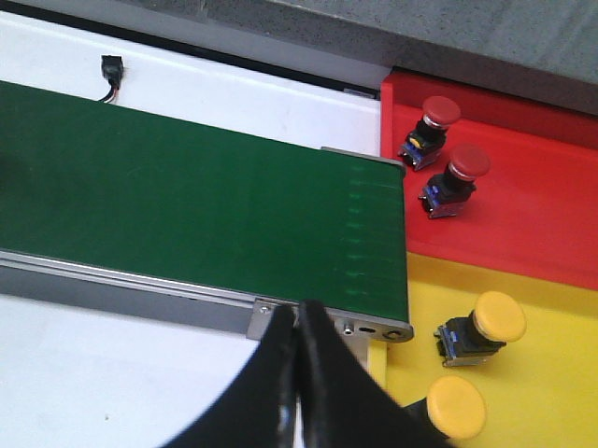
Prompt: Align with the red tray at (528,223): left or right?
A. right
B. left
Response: A

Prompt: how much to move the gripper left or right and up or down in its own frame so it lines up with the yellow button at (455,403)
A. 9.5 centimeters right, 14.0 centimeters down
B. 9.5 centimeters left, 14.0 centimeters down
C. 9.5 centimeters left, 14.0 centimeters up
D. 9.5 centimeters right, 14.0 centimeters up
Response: A

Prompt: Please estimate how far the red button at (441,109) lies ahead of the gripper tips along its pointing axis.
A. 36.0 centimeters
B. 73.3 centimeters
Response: A

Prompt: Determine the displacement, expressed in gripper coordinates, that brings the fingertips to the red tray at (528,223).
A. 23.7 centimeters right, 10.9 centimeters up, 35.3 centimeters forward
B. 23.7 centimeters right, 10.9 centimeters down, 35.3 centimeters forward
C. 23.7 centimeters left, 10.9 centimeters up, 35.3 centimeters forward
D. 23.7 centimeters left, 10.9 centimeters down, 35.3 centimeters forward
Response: B

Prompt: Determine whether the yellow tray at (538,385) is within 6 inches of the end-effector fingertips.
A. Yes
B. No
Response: B

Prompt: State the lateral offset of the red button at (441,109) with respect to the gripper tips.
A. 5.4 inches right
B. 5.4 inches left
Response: A

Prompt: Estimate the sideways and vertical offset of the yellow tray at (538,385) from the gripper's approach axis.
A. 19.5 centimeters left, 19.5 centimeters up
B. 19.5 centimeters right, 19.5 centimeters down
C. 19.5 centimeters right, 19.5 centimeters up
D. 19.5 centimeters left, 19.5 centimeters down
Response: B

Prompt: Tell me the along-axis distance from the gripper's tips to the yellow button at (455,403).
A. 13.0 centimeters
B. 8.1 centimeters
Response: A

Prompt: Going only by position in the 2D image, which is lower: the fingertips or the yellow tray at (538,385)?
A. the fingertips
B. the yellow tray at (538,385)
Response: B

